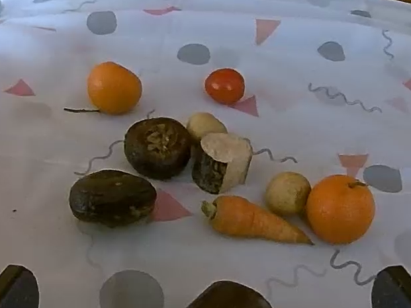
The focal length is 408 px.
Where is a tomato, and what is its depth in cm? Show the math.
Position in the image: (225, 86)
Endpoints: (212, 72), (240, 100)
Apparent size = sqrt((240 - 212)**2 + (100 - 72)**2) = 40 px
True size ~ 3.1 cm
Depth = focal length * true size / apparent size = 408 * 3.1 / 40 = 31.6 cm
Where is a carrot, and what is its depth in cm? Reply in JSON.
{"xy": [254, 219], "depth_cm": 21.5}
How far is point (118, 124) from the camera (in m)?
0.288
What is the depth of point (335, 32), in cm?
39.3
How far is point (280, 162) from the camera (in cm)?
27.1
